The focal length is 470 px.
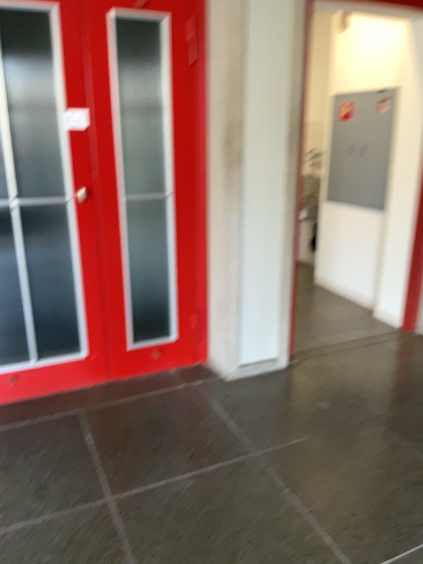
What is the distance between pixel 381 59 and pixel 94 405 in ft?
10.3

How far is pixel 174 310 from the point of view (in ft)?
9.26

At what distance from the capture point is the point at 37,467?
2.06m

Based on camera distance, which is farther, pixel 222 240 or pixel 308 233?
pixel 308 233

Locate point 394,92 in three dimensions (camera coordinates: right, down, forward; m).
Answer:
(1.33, -1.37, 3.44)

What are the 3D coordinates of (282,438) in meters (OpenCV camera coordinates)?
(0.33, 0.75, 2.26)

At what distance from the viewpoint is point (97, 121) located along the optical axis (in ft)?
7.74

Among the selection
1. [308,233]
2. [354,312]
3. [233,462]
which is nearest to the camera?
[233,462]

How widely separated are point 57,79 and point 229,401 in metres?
1.84

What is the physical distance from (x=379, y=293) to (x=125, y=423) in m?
2.32

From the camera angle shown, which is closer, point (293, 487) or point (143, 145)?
point (293, 487)

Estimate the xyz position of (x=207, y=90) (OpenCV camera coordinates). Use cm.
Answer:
(-3, -99, 247)

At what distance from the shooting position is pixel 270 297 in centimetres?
282

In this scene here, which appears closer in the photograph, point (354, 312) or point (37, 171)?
point (37, 171)

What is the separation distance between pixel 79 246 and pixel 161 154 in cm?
66

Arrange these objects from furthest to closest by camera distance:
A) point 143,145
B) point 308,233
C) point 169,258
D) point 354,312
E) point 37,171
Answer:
1. point 308,233
2. point 354,312
3. point 169,258
4. point 143,145
5. point 37,171

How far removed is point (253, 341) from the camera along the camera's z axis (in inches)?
112

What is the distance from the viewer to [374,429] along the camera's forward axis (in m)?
2.32

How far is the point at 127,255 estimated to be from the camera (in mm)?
2604

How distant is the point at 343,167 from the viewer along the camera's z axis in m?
4.02

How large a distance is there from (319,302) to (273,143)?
1878mm

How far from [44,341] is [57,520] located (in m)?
1.03

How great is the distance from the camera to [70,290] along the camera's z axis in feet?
8.34
